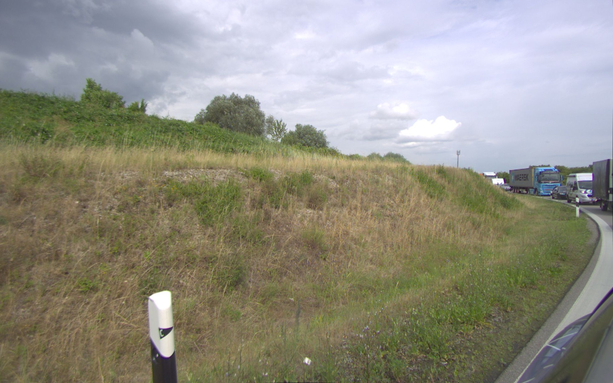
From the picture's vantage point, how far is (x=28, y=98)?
16.6 m

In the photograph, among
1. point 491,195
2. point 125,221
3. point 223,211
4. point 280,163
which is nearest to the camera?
point 125,221

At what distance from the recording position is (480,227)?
11935 millimetres

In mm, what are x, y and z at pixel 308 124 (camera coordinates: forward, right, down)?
(74588, 1523, -14289)

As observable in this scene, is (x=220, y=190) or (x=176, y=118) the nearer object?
(x=220, y=190)

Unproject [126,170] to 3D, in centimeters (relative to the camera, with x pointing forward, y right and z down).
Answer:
(674, -374, -35)

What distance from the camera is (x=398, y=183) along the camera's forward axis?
12.9 metres

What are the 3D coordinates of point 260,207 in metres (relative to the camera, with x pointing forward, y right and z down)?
(7.27, -0.96, 0.44)

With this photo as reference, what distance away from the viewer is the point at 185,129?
21695 mm

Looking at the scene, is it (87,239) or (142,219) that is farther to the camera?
(142,219)

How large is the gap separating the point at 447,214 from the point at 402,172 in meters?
3.87

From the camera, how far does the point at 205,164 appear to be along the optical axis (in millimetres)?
8198

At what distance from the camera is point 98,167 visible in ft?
21.7

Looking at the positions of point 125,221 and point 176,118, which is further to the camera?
point 176,118

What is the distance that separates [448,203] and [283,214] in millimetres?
9155

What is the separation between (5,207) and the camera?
4.69 m

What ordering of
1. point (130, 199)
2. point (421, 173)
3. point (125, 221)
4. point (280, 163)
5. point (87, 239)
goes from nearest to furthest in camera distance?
point (87, 239) → point (125, 221) → point (130, 199) → point (280, 163) → point (421, 173)

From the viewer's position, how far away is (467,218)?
41.1 feet

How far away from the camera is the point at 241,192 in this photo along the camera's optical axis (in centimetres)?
719

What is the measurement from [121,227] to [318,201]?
463 cm

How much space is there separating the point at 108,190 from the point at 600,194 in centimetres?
2864

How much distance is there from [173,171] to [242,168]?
173 cm

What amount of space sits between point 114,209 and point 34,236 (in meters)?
1.27
